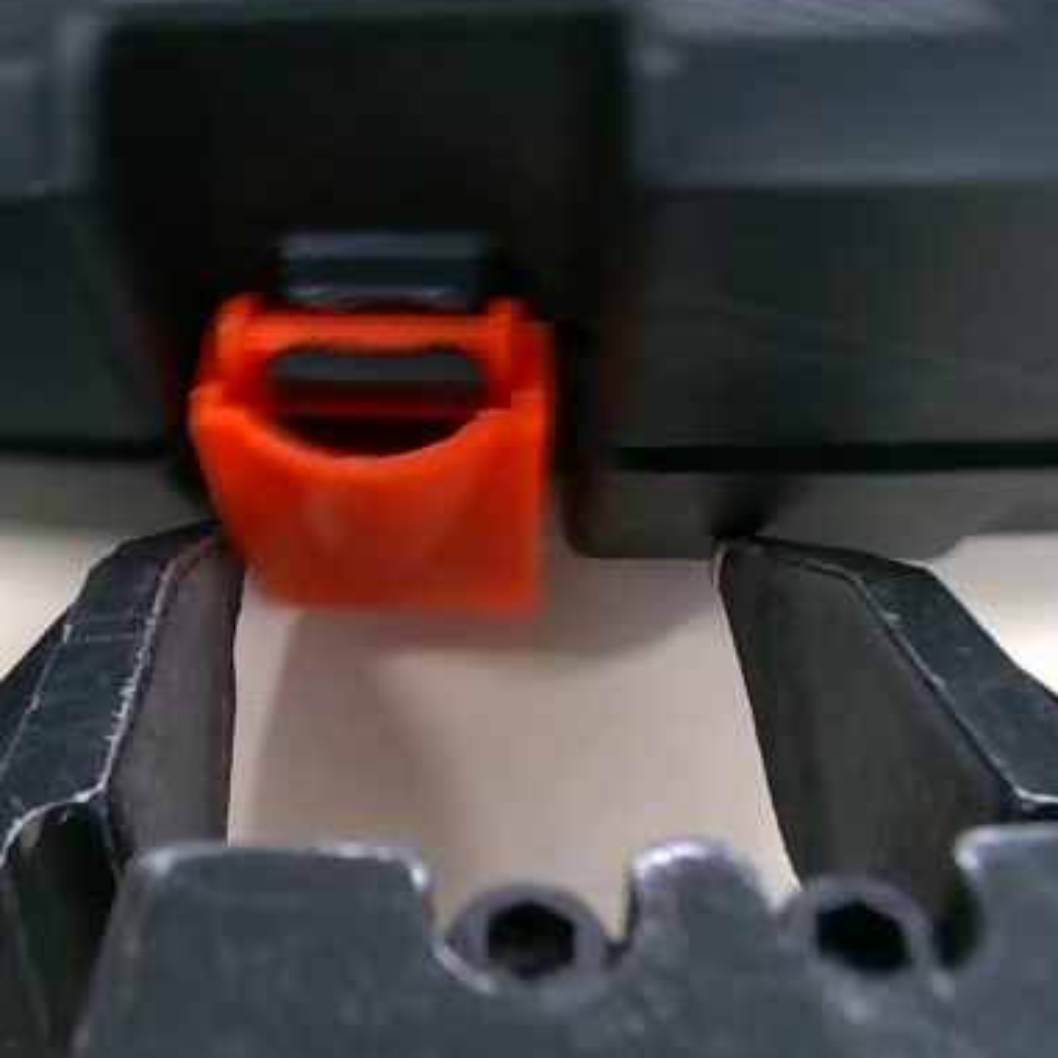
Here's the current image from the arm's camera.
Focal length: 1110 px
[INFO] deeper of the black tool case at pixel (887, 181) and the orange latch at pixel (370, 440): orange latch
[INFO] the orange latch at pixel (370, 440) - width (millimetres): 26
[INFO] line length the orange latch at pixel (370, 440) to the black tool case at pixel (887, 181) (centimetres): 3.9
